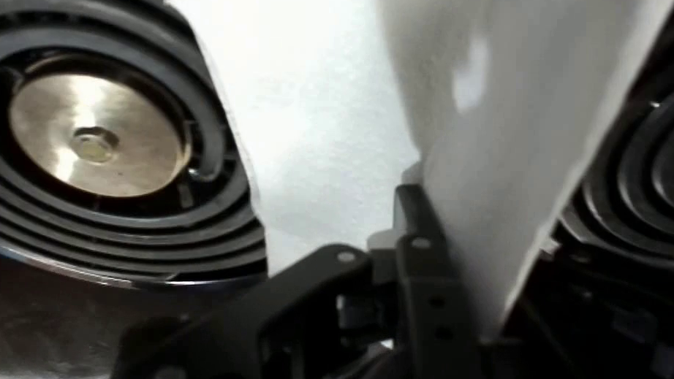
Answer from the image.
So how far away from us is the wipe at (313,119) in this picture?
6.8in.
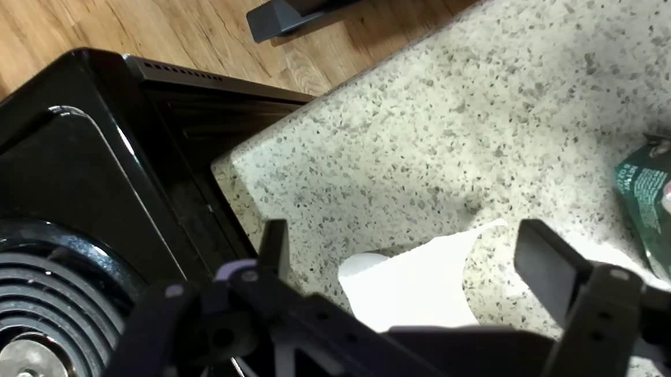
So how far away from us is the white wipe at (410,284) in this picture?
7.6in.
